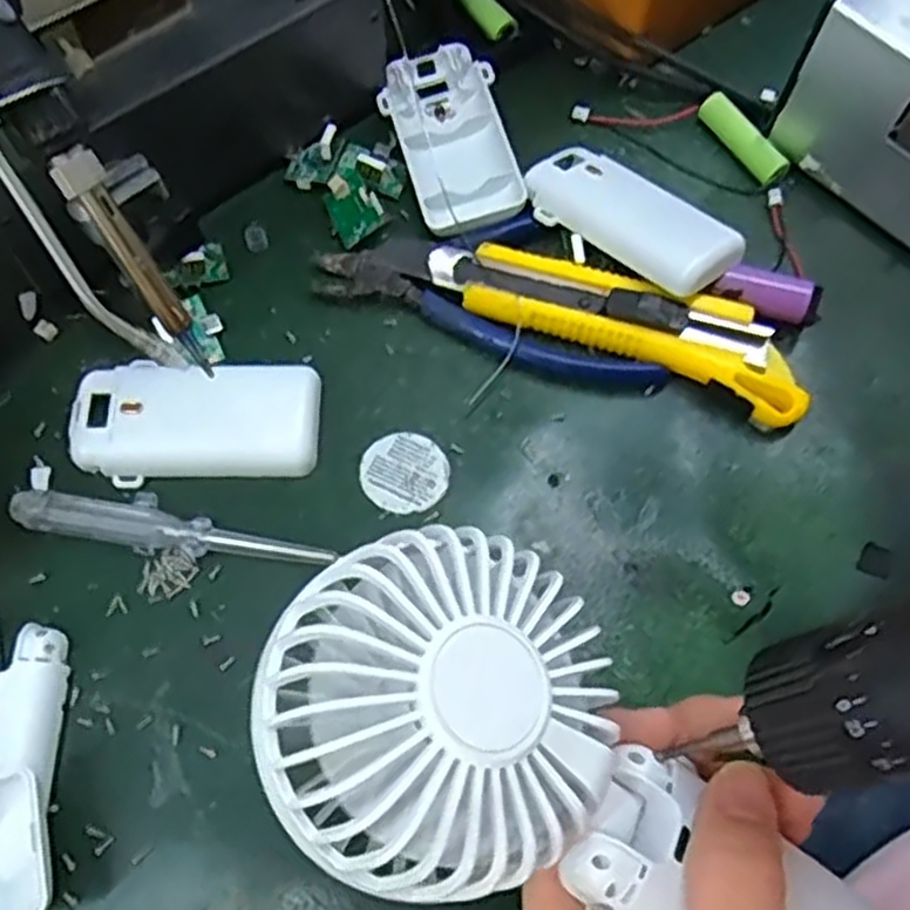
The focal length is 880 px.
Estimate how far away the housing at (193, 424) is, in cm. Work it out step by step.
Edge pixels: (67, 424), (319, 424)
Physical size parallel to the image plane ≈ 9.7 cm
Size in pixels = 319 - 67 = 252 px
Depth = focal length × physical size / size in pixels = 880 × 9.7 / 252 = 33.9 cm
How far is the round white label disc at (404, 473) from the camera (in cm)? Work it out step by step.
Edge pixels: (359, 473), (450, 473)
Physical size parallel to the image plane ≈ 3.5 cm
Size in pixels = 450 - 359 = 91 px
Depth = focal length × physical size / size in pixels = 880 × 3.5 / 91 = 33.8 cm
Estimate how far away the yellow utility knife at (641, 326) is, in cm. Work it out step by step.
Edge pixels: (431, 251), (810, 403)
Physical size parallel to the image plane ≈ 16.6 cm
Size in pixels = √((810 - 431)² + (403 - 251)²) = 408 px
Depth = focal length × physical size / size in pixels = 880 × 16.6 / 408 = 35.8 cm
